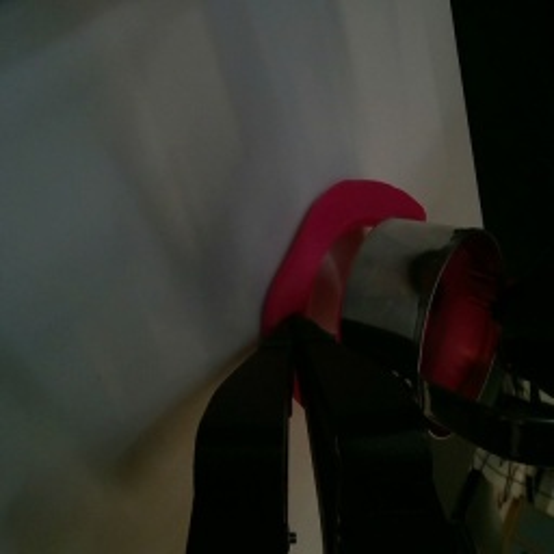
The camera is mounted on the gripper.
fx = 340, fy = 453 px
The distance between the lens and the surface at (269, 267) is 151 millimetres.
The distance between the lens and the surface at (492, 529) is 716 millimetres.
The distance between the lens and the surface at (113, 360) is 113 millimetres.
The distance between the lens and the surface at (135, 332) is 117 millimetres.
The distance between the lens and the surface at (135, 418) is 119 millimetres.
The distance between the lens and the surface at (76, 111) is 101 millimetres.
